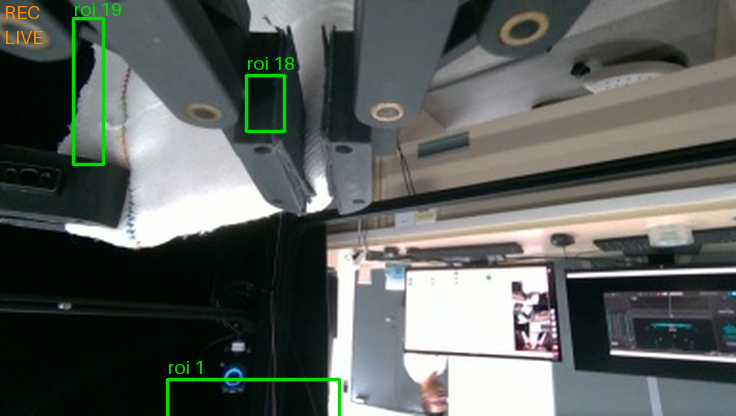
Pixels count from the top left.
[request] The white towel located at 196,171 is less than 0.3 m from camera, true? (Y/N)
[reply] Y
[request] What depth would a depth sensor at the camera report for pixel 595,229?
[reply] 1.26 m
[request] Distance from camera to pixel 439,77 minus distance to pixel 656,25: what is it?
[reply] 0.34 m
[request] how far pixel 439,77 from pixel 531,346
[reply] 1.14 m
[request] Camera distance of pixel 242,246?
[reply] 1.47 m
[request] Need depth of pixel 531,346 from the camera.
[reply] 1.53 m
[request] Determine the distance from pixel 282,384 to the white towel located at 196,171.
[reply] 1.32 m
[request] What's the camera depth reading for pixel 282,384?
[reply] 1.32 m
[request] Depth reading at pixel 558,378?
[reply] 1.68 m
